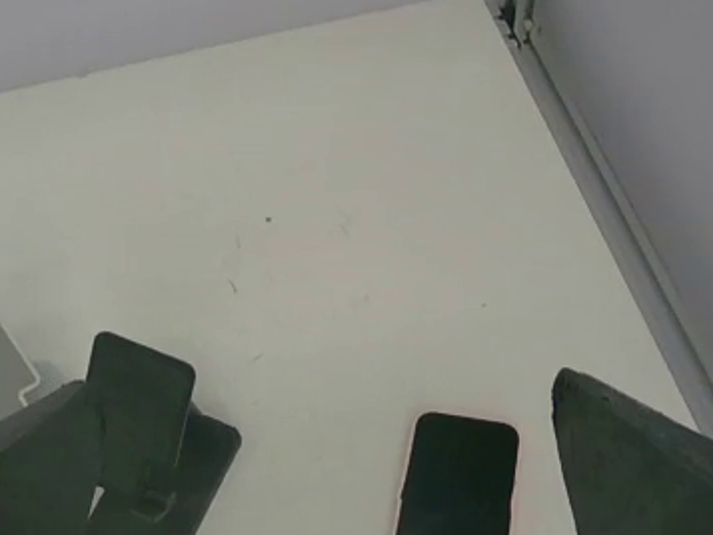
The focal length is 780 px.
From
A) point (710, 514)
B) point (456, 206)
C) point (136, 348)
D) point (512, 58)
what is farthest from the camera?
point (512, 58)

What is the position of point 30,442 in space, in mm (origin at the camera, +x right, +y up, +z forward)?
(-48, -26, 113)

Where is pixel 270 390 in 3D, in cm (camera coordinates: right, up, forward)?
(-6.2, -8.9, 56.1)

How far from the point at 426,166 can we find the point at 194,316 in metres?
0.234

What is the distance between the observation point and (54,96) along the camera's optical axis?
2.458 ft

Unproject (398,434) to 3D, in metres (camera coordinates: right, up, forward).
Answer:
(0.029, -0.116, 0.537)

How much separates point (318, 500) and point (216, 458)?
75 mm

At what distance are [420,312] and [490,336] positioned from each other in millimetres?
55

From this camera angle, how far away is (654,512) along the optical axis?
0.334 ft

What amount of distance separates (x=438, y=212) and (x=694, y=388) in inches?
9.21

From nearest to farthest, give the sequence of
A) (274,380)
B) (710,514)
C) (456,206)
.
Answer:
(710,514) < (274,380) < (456,206)

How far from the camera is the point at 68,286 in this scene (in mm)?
622

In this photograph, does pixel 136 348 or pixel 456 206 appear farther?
pixel 456 206

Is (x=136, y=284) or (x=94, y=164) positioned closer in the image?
(x=136, y=284)

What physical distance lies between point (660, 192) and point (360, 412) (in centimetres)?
28.9

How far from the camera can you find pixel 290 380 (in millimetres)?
564

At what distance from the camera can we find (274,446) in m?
0.537

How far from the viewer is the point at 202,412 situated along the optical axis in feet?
1.814

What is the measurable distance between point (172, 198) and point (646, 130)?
389mm

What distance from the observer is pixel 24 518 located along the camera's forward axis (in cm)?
10.9

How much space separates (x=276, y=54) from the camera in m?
0.765

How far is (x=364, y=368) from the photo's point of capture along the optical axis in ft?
1.859

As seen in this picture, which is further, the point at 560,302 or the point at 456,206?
the point at 456,206
